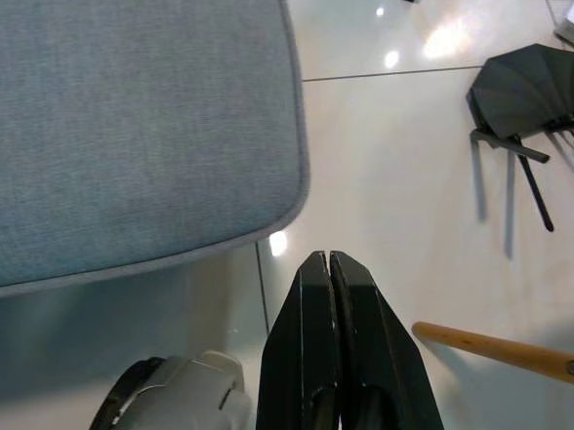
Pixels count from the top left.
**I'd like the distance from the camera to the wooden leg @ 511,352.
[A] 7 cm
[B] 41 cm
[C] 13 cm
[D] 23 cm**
[B] 41 cm

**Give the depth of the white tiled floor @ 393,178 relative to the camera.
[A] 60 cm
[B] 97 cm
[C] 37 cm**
[A] 60 cm

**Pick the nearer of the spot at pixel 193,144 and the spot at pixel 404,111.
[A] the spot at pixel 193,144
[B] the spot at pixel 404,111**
[A] the spot at pixel 193,144

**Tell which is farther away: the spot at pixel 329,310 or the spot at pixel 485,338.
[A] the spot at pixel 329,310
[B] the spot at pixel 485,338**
[B] the spot at pixel 485,338

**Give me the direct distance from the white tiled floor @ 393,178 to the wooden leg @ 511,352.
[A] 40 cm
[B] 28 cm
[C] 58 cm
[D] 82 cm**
[B] 28 cm

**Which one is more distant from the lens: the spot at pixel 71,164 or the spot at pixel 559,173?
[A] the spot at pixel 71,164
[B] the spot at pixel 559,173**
[B] the spot at pixel 559,173

